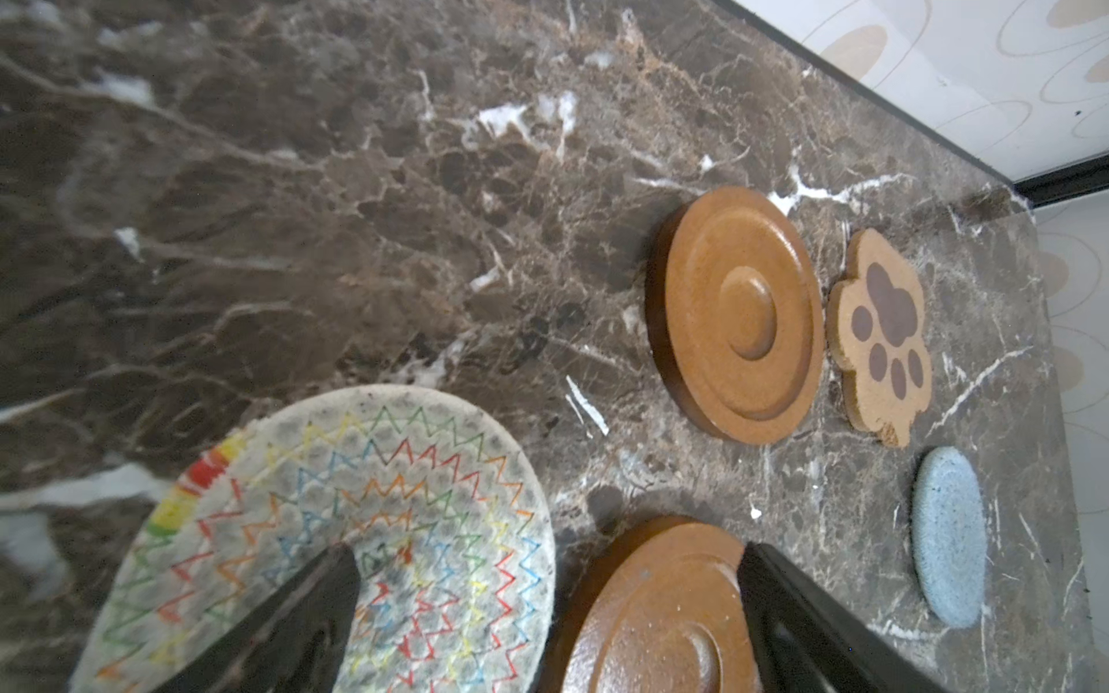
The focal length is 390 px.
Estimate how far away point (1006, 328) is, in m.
0.367
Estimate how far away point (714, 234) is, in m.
0.171
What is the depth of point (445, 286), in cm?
12.2
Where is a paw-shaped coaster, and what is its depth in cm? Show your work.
Location: (875, 304)
Opposite edges: (866, 230), (890, 445)
Size in the image = sqrt((890 - 866)^2 + (445 - 230)^2) = 216 px
True size ≈ 12.6 cm
Distance = focal length * true size / size in the image = 390 * 12.6 / 216 = 22.8 cm
